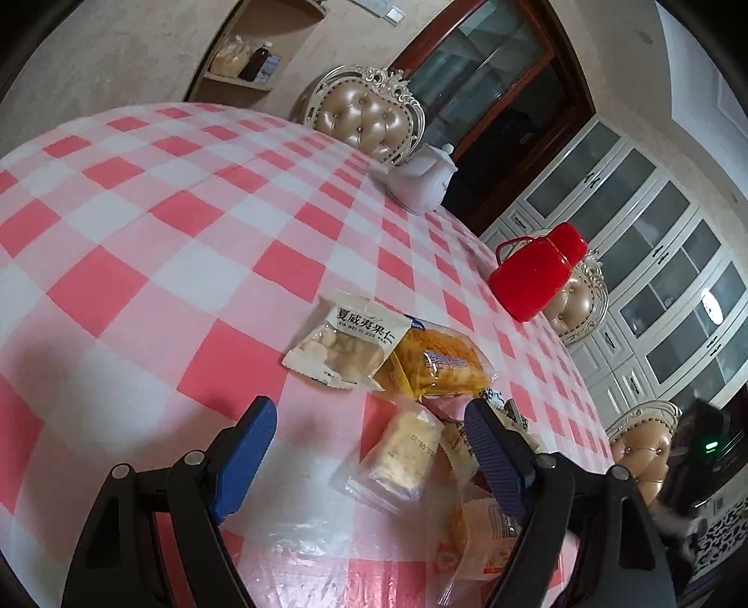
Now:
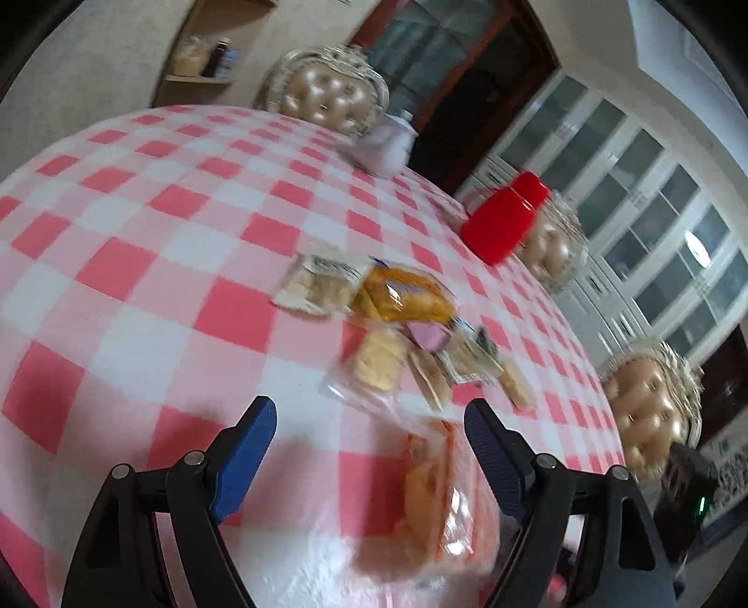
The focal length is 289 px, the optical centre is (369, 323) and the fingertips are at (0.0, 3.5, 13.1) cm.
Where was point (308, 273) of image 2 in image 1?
[330, 329]
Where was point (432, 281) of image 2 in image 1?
[468, 345]
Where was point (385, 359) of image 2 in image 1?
[415, 450]
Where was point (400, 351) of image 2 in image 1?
[432, 441]
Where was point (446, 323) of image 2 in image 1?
[478, 396]
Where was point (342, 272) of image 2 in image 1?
[373, 334]
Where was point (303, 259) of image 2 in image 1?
[325, 308]
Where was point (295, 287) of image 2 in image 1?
[313, 346]
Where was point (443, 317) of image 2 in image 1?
[477, 389]
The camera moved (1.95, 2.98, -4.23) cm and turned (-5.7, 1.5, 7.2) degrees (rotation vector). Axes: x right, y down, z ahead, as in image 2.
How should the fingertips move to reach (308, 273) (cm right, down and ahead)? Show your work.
In image 1: (330, 329)
Lens distortion: small
With the camera's turn undone = (330, 329) rotated by (5.7, -1.5, -7.2) degrees = (321, 306)
Parallax in y = 306 - 273 = 33 px
Pixels from centre = 306 - 323 = -17 px
Depth = (focal length * move down - pixels from centre * move ahead) / parallax = (289 * 2.98 - (-17) * (-4.23)) / 33 = (861.22 - 71.91) / 33 = 789.31 / 33 = 23.9 cm
Right of the camera ~ -5.2 cm
Down from the camera ~ -4.2 cm
Offset = (right, down, depth) - fingertips = (-5.2, -4.2, 23.9) - (0.0, 3.5, 13.1) = (-5.2, -7.7, 10.8) cm
Between the fingers? no
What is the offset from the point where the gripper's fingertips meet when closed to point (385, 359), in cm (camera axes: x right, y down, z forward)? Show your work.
In image 1: (415, 450)
Lens distortion: too large to triangulate
Estimated depth ~ 21.2 cm
Right of the camera = (x - centre x) * depth / focal length = (385 - 369) * 21.2 / 289 = 1.2 cm
Down from the camera = (y - centre y) * depth / focal length = (359 - 323) * 21.2 / 289 = 2.6 cm
Offset = (right, down, depth) - fingertips = (1.2, 2.6, 21.2) - (0.0, 3.5, 13.1) = (1.2, -0.9, 8.1) cm
Between the fingers? no
